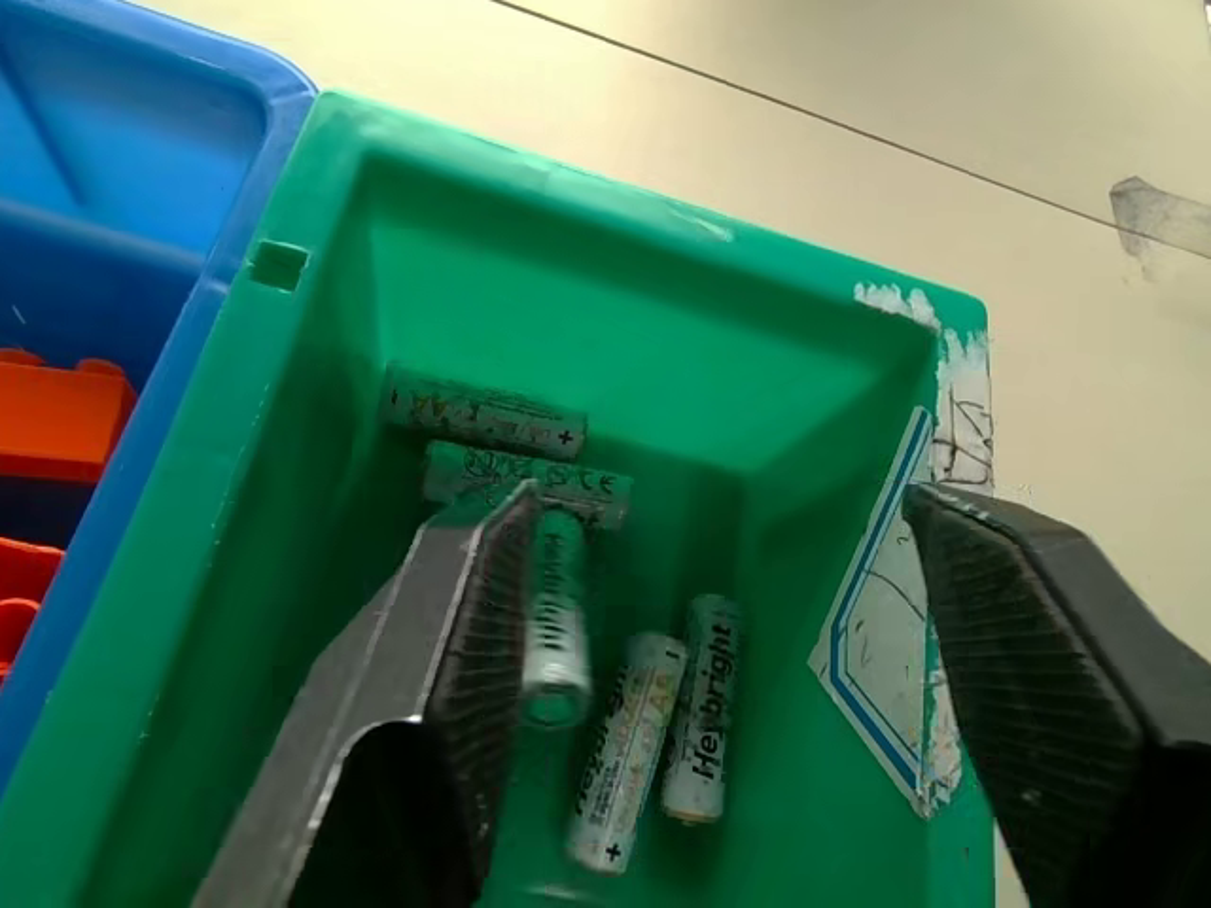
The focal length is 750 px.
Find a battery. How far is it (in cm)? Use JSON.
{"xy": [619, 770], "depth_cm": 16.0}
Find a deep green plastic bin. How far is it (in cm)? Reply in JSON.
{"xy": [721, 358], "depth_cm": 15.5}
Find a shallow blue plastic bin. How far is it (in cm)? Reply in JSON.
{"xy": [110, 265], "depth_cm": 15.5}
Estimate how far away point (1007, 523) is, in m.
0.077
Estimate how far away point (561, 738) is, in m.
0.169
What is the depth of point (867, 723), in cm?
13.2
